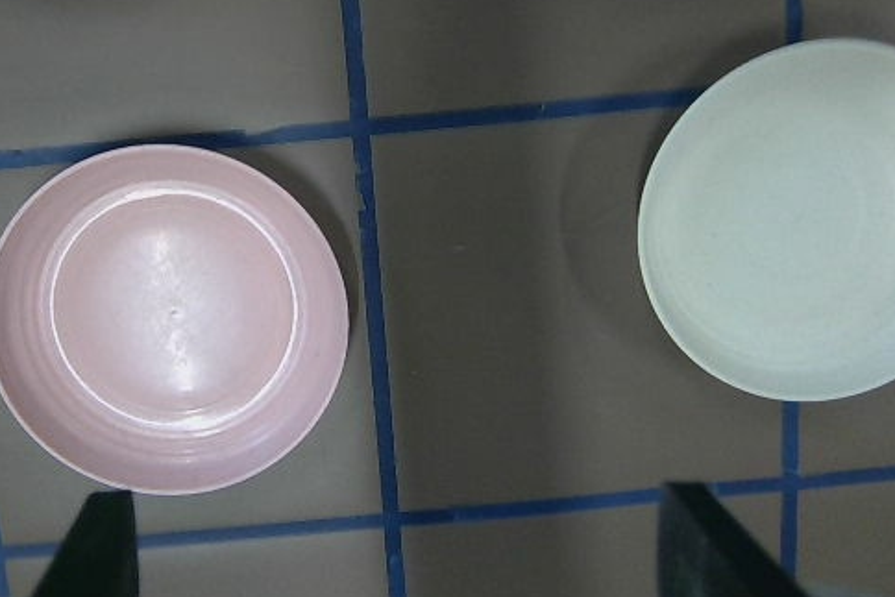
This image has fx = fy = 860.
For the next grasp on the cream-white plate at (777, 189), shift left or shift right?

Right, that's it.

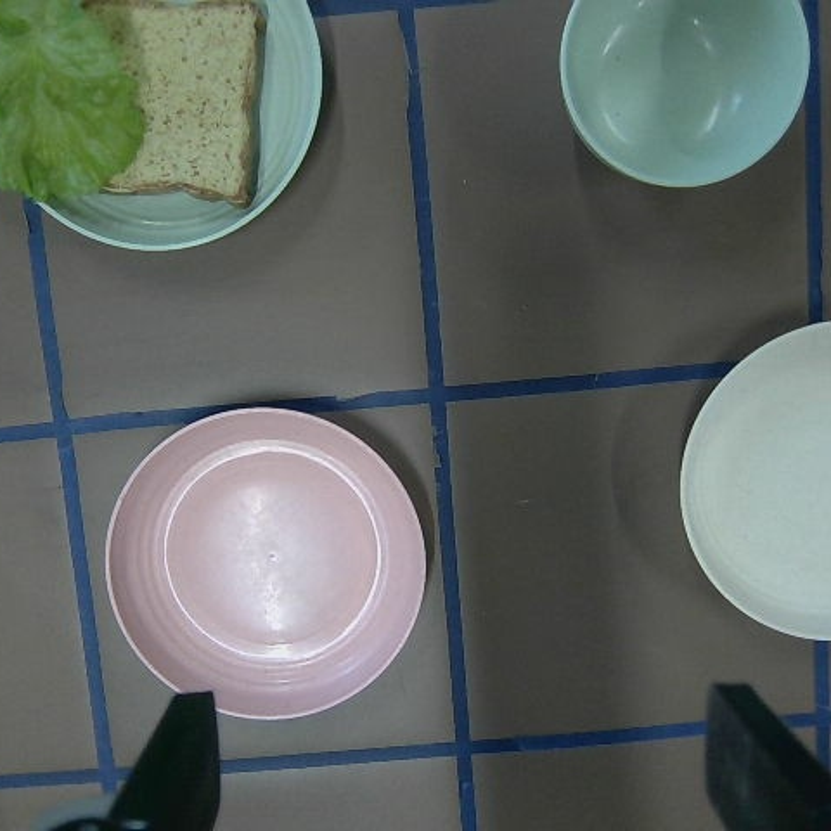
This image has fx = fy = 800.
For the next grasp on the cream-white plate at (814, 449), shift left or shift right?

Right, that's it.

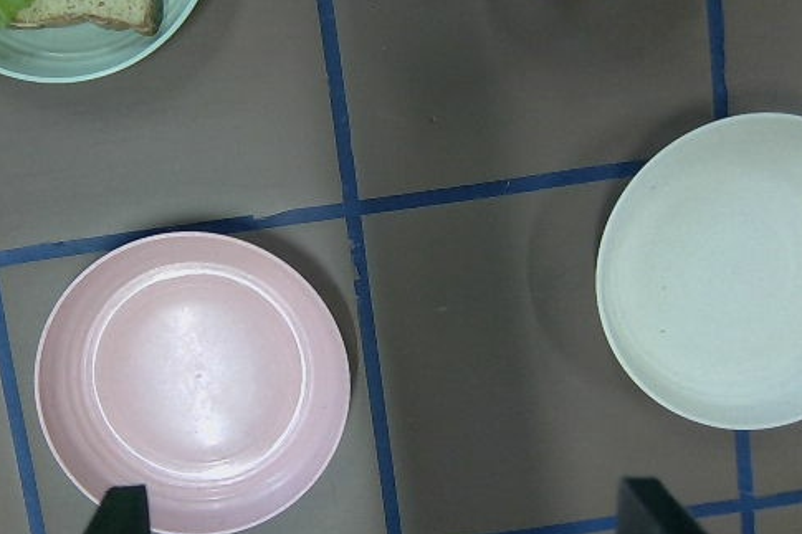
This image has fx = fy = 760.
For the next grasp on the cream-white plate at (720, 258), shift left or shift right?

Right, that's it.

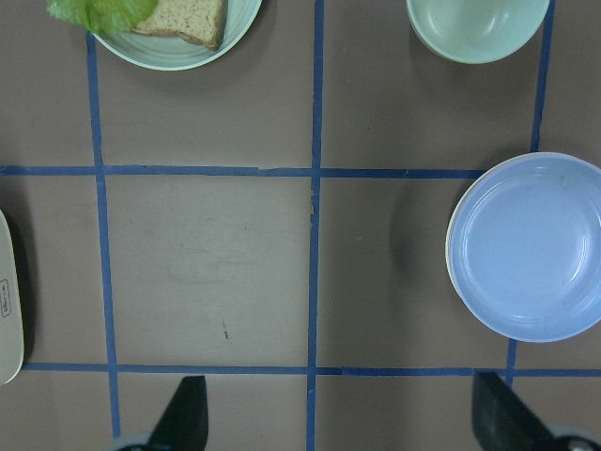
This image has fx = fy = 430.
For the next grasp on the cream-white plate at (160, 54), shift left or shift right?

Left, that's it.

